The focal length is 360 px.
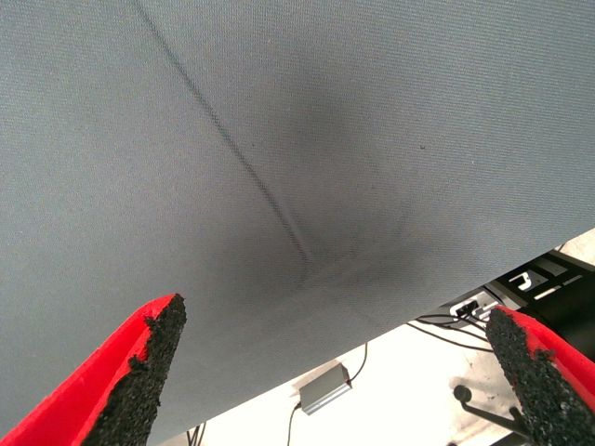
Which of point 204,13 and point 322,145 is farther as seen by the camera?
point 322,145

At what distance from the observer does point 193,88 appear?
0.139 metres

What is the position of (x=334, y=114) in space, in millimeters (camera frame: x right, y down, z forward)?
(13, -46, 150)

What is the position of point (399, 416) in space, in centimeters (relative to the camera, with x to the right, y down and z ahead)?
(40.1, 80.0, 150.7)

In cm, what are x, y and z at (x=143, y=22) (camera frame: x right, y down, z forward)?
(-5.7, -7.3, 12.8)

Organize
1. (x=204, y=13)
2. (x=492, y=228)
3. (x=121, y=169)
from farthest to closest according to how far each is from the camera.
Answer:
(x=492, y=228) → (x=121, y=169) → (x=204, y=13)

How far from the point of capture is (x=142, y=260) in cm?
16.8

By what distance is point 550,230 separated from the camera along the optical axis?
7.32 inches

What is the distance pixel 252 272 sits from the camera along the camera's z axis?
17.7 cm

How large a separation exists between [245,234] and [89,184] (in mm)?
69

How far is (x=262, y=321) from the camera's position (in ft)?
0.623

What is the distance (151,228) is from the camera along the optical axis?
0.531ft

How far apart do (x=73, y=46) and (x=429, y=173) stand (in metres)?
0.151

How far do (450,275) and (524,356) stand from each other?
0.368 ft

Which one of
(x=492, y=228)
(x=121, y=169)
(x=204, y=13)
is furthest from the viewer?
(x=492, y=228)

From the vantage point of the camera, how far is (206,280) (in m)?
0.176

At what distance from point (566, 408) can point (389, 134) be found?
11.6 centimetres

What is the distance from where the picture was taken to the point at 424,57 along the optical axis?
14.4 centimetres

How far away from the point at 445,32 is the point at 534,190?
8.9cm

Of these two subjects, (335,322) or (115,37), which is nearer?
(115,37)

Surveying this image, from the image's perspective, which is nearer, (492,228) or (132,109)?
(132,109)

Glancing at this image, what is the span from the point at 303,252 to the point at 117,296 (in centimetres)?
9.3

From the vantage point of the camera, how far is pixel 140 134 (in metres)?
0.144
